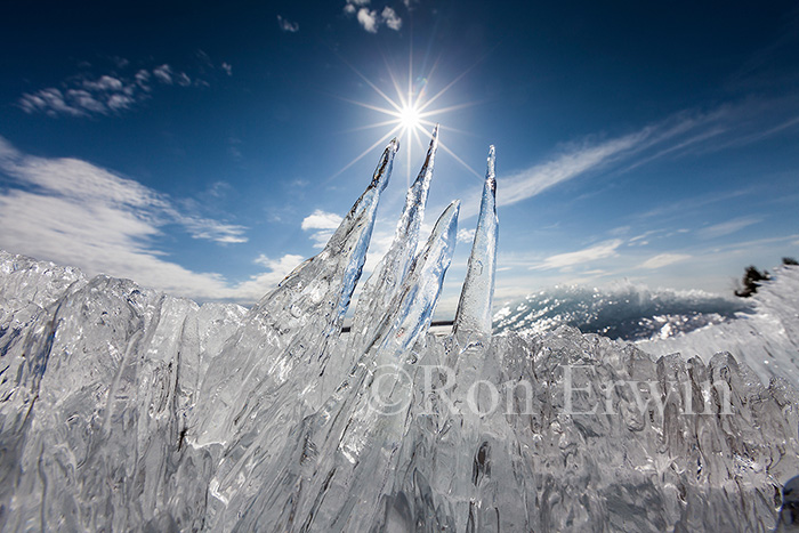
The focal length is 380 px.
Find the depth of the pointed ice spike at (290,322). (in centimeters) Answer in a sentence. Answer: The distance from the camera to the pointed ice spike at (290,322) is 31.6 cm.
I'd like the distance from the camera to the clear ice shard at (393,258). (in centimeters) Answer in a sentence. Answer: The camera sees the clear ice shard at (393,258) at a depth of 38.2 cm.
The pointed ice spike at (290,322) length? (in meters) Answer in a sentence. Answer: The estimated length of the pointed ice spike at (290,322) is 0.294 m.
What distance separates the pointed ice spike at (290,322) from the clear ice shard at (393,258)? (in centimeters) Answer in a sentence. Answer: distance from the pointed ice spike at (290,322) to the clear ice shard at (393,258) is roughly 12.0 cm
